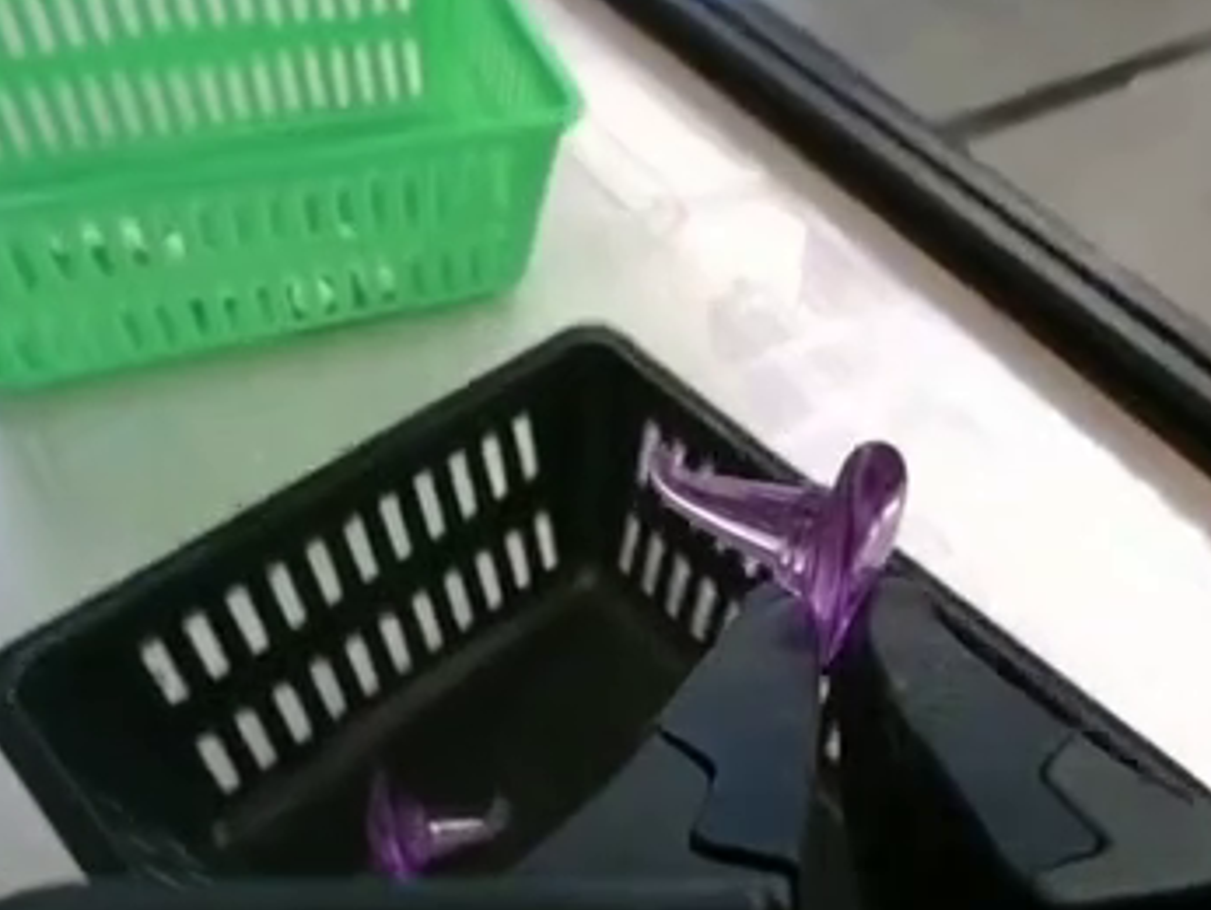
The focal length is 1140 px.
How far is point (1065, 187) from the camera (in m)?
1.865
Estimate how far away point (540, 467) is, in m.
0.207
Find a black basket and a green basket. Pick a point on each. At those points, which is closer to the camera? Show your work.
Black basket: at (439, 624), depth: about 20.6 cm
Green basket: at (320, 103), depth: about 32.4 cm
Comparison: 20.6 < 32.4
Answer: black basket
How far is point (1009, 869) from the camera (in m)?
0.062
